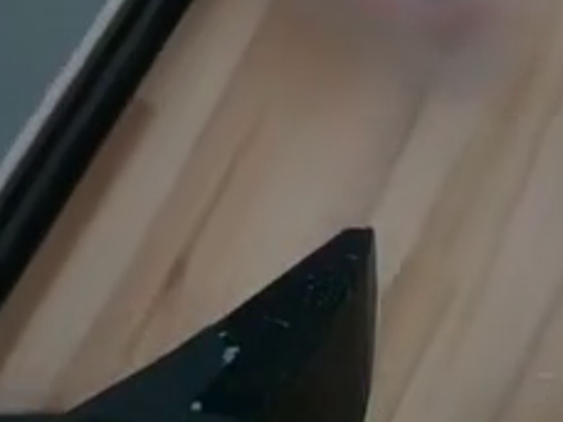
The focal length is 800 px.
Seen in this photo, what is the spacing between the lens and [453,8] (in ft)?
1.204

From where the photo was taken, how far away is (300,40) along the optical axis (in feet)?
1.261

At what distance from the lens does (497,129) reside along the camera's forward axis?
1.137 ft

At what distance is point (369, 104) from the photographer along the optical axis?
366 mm

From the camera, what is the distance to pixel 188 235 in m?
0.374

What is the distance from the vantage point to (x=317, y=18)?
0.385 metres

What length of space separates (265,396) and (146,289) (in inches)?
12.31

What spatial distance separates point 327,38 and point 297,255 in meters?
0.105

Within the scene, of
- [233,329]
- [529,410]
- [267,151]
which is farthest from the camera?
[267,151]

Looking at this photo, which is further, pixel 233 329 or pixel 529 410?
pixel 529 410

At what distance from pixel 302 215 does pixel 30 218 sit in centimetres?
12.2

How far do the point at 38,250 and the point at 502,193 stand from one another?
8.27 inches

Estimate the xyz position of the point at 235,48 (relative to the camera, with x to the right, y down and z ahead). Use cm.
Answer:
(-2.1, -7.9, 39.2)

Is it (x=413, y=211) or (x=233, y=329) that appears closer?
(x=233, y=329)

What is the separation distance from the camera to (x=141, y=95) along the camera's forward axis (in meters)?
0.399

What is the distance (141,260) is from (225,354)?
1.013 feet

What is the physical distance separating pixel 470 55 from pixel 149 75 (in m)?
0.155

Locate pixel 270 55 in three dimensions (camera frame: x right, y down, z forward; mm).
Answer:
(-4, -75, 387)

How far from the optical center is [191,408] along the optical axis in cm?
6.5

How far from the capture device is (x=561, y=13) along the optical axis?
0.352 m

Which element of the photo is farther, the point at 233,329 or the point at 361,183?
the point at 361,183

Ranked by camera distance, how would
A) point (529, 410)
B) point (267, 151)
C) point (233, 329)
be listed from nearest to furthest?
point (233, 329) < point (529, 410) < point (267, 151)

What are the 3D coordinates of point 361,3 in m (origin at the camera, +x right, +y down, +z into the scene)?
(0.039, -0.101, 0.381)
